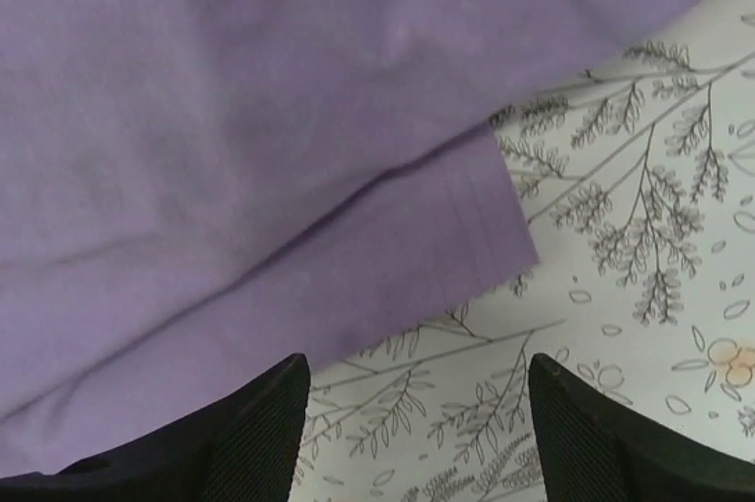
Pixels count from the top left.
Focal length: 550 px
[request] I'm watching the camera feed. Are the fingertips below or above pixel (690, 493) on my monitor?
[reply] above
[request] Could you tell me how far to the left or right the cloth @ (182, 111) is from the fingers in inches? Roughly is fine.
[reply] left 2
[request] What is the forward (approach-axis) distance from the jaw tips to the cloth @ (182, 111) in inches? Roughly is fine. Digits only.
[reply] 1
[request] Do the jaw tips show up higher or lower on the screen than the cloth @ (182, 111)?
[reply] lower
